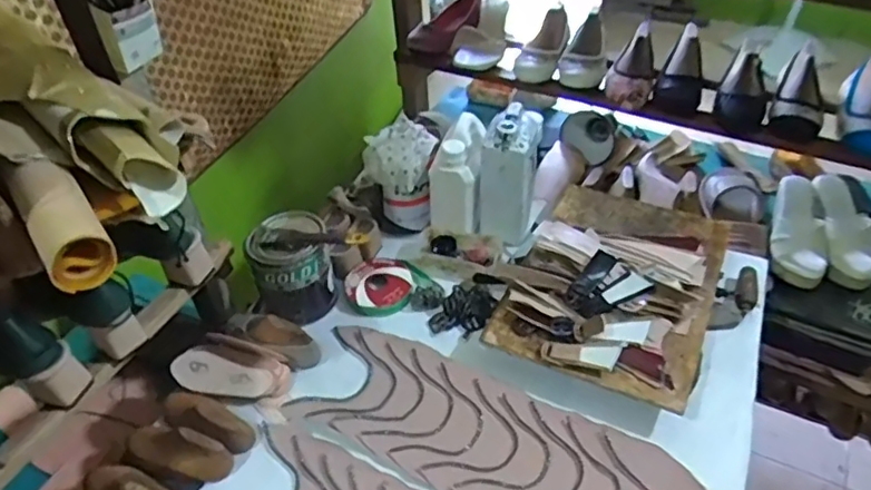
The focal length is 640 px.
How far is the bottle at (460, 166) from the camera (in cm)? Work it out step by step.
Opposite edges: (462, 112), (452, 233)
Real span ≈ 18.9 cm
Span in the image = √((462 − 452)² + (233 − 112)²) = 121 px
Distance from the camera = focal length × real span / span in the image = 640 × 18.9 / 121 = 100.0 cm
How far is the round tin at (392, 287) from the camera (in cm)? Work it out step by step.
Opposite edges: (343, 282), (431, 282)
Real span ≈ 13.0 cm
Span in the image = 431 − 343 = 88 px
Distance from the camera = focal length × real span / span in the image = 640 × 13.0 / 88 = 94.5 cm
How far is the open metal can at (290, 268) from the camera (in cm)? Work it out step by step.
Opposite edges: (296, 210), (297, 324)
Real span ≈ 15.9 cm
Span in the image = √((297 − 296)² + (324 − 210)²) = 114 px
Distance from the camera = focal length × real span / span in the image = 640 × 15.9 / 114 = 89.3 cm
